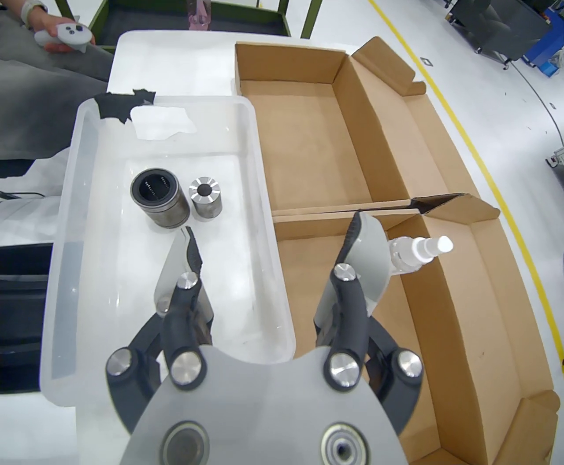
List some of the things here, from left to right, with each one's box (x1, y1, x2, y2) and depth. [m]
- clear plastic bin: [41, 96, 295, 406], 0.262 m
- green metal cart: [56, 0, 322, 51], 0.660 m
- small silver metal cylinder: [130, 169, 190, 229], 0.271 m
- pink transparent bottle: [187, 0, 212, 30], 0.619 m
- small silver metal cylinder: [189, 177, 222, 219], 0.274 m
- brown cardboard box: [236, 37, 559, 465], 0.398 m
- clear spray bottle: [389, 236, 453, 275], 0.211 m

